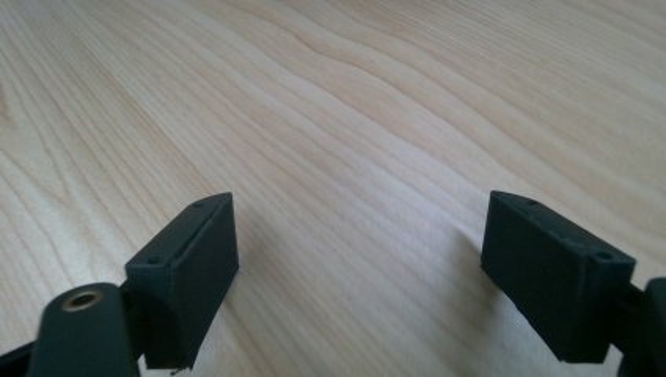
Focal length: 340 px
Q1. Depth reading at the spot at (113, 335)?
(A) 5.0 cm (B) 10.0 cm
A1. A

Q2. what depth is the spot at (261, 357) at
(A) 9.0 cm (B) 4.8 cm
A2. A

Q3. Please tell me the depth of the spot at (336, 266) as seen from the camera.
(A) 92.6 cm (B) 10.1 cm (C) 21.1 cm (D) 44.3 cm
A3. B

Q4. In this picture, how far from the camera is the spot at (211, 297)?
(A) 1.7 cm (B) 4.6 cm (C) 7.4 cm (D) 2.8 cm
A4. C

